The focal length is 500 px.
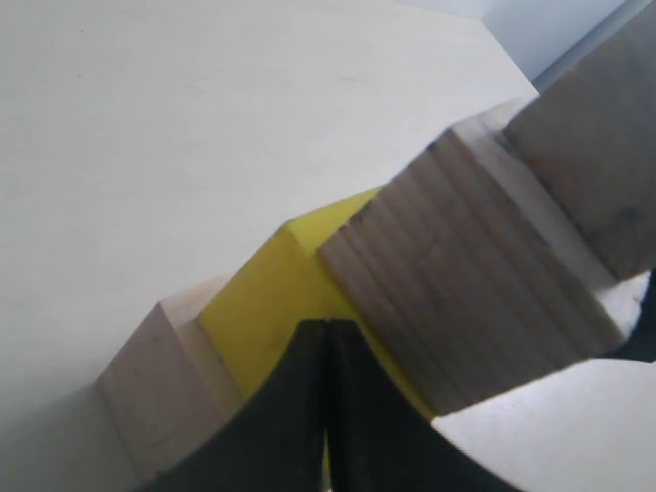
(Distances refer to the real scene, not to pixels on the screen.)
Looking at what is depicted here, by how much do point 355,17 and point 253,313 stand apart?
19.40 inches

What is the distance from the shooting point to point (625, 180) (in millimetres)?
95

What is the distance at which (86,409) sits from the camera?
20.6cm

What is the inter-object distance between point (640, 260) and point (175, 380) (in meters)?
0.139

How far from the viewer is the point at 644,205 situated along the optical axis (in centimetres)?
9.4

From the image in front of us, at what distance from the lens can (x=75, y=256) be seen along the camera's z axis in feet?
0.776

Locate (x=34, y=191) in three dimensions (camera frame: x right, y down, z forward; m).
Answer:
(-0.138, -0.015, 0.242)

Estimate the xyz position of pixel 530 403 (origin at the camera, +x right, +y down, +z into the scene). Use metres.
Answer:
(0.152, 0.134, 0.378)

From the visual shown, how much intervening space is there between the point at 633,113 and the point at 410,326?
0.062 metres

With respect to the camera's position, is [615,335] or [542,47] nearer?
[615,335]

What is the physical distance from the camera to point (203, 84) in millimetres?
355

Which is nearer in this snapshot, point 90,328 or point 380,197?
point 380,197

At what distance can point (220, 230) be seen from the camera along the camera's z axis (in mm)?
295

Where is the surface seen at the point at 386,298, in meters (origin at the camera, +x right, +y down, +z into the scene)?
(0.014, 0.018, 0.119)

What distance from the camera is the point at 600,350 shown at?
0.307ft

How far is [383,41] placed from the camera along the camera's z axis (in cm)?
57.7

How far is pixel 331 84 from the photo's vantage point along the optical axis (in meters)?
0.457

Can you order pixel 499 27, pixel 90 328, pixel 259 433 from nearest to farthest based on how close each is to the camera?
pixel 259 433, pixel 90 328, pixel 499 27

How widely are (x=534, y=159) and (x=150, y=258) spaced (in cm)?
20.5

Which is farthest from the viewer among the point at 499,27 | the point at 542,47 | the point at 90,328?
the point at 542,47

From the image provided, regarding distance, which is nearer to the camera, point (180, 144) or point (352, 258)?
point (352, 258)

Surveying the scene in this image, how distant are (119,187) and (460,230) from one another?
0.714 ft

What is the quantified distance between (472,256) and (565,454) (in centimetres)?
34.4
